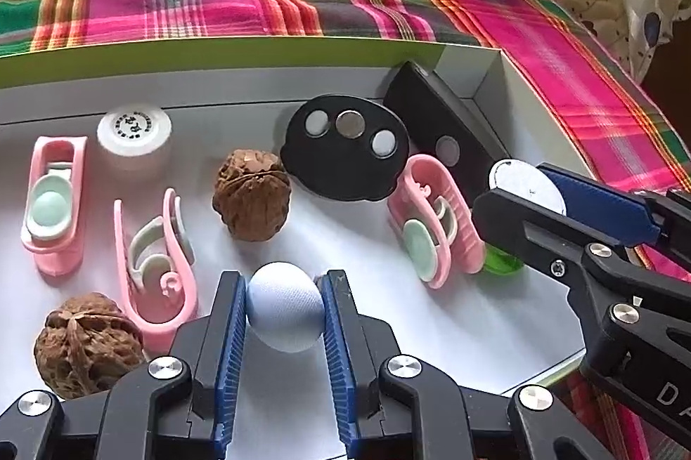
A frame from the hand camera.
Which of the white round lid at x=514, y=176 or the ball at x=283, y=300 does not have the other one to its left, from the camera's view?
the ball

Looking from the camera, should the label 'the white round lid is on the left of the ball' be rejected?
yes

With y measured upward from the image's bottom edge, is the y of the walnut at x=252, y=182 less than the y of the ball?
no

